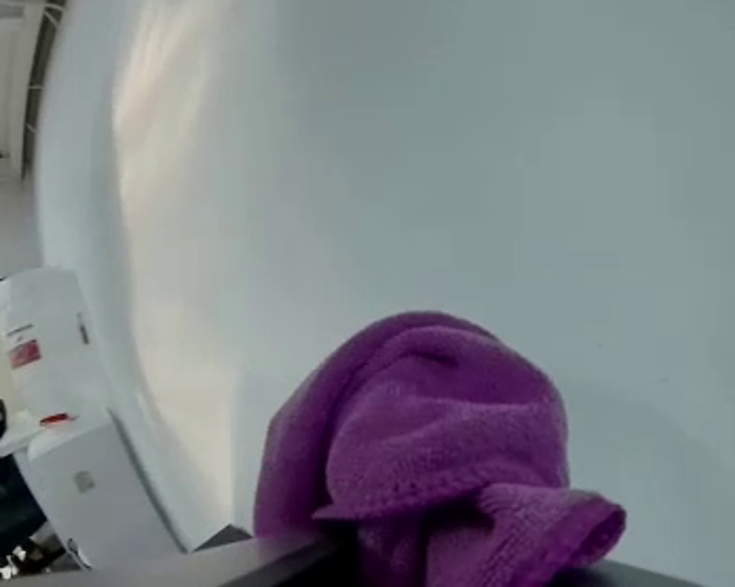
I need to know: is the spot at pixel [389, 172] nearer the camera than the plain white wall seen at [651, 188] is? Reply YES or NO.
NO
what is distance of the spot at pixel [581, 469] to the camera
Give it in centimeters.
11.1 centimeters
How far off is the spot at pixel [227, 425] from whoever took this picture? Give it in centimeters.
30.9 centimeters
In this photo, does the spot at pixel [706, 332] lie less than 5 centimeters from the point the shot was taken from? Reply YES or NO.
NO
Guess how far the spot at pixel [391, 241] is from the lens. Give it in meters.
0.159 meters
